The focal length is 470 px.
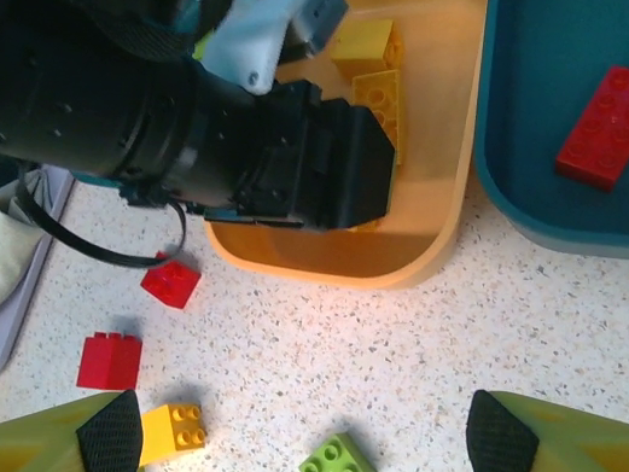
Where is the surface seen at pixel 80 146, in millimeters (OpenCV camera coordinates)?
(-78, -30, 154)

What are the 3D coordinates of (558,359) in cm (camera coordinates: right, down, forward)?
(13.2, 6.7, 26.0)

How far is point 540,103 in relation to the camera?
301mm

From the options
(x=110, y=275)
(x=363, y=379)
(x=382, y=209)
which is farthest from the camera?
(x=110, y=275)

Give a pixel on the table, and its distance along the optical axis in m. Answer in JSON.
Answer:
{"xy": [391, 344], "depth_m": 0.298}

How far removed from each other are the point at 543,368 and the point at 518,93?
6.70 inches

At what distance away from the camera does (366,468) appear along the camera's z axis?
10.64 inches

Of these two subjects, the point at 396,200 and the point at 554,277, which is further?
the point at 396,200

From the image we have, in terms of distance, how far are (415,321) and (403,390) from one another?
4.2 cm

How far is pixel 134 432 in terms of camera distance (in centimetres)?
8.9

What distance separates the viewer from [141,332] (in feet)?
1.253

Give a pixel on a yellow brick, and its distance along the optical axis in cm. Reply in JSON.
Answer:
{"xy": [178, 429], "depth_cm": 31.2}

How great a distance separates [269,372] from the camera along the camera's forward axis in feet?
1.068

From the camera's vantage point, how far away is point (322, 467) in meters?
0.273

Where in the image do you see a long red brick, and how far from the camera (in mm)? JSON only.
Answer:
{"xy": [612, 121], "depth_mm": 262}

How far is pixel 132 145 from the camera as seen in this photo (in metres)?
0.164

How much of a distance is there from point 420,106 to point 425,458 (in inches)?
8.97

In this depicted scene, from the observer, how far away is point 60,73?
0.457ft

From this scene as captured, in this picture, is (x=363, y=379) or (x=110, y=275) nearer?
(x=363, y=379)

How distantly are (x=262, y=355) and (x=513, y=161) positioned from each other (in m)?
0.209
